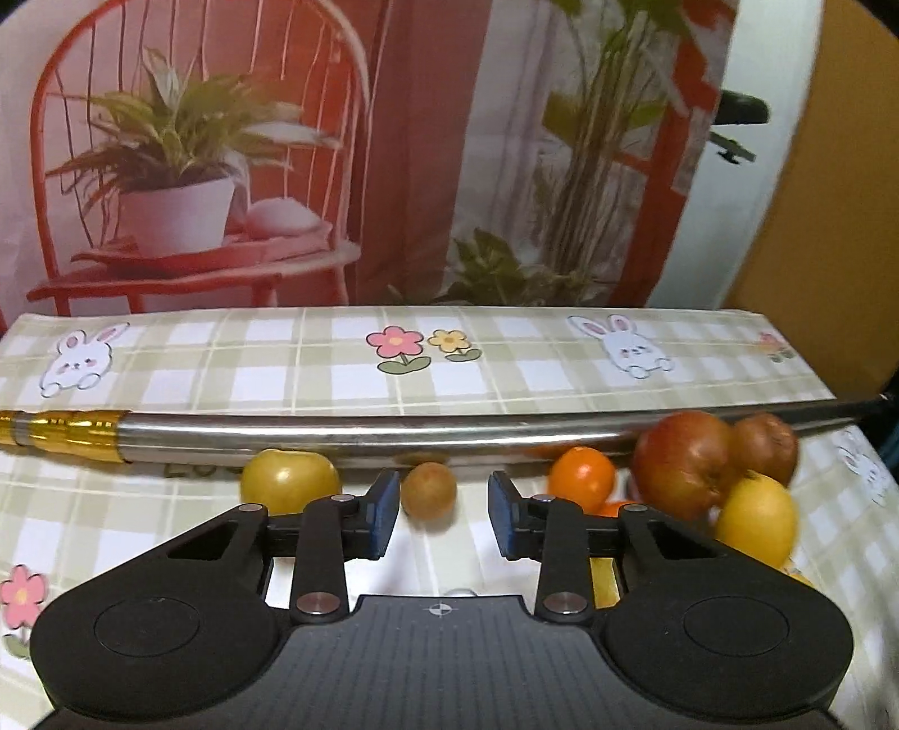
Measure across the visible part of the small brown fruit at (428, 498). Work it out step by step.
True size ≈ 2.7 cm
Opposite edges: (428, 462), (428, 519)
Size in pixels = 519 - 462 = 57 px
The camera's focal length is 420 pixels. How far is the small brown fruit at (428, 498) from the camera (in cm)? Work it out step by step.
Distance = focal length × true size / size in pixels = 420 × 2.7 / 57 = 19.9 cm
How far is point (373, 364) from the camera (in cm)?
27.9
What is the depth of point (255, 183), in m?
0.39
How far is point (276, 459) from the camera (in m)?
0.16
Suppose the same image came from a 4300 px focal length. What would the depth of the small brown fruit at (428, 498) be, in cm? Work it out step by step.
Distance = focal length × true size / size in pixels = 4300 × 2.7 / 57 = 203.7 cm
